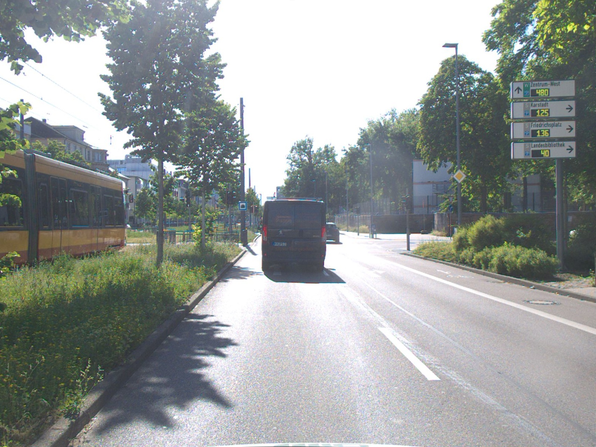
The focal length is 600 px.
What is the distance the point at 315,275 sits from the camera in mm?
17447

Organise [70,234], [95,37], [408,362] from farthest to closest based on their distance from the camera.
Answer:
[70,234] > [408,362] > [95,37]

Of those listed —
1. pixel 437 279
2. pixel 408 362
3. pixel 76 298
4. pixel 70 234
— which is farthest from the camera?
pixel 70 234

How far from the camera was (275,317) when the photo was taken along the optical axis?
9.69m

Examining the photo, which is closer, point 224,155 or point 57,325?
point 57,325

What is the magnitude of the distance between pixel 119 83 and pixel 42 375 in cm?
1116

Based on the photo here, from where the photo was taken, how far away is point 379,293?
13.4 m

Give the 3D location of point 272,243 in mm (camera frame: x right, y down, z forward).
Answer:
(-753, 557, 18005)

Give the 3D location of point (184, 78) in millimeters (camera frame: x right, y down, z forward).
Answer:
(-2863, -3491, 15132)

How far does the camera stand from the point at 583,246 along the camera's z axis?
18.9 metres

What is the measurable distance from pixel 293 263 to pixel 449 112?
13.3m

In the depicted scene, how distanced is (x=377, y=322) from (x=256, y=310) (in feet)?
7.15

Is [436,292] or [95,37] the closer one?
[95,37]

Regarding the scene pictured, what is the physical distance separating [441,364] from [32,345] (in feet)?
13.8

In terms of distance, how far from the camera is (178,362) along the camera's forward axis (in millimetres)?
6520

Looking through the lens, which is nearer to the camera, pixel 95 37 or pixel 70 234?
pixel 95 37

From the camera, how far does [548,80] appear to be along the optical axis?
67.4 feet

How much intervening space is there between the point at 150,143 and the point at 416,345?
397 inches

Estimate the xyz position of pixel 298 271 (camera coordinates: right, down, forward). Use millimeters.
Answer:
(23, 1427, 18714)

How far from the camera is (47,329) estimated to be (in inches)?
258

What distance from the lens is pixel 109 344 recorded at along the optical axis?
20.6 ft

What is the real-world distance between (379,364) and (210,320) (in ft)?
11.4

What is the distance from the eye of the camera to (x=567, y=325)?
9.23 metres
